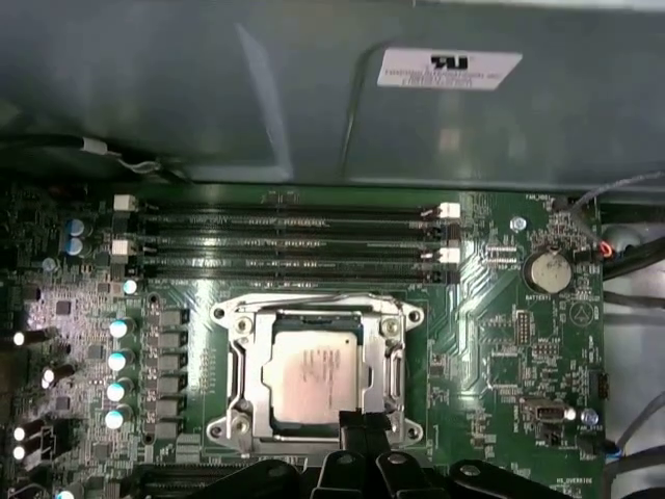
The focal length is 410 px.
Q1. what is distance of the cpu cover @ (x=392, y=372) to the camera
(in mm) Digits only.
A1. 193

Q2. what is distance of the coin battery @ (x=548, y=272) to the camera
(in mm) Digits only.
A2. 198

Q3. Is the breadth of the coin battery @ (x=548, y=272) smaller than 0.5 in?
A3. nope

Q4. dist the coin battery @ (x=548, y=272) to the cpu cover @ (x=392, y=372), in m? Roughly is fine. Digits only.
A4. 0.09

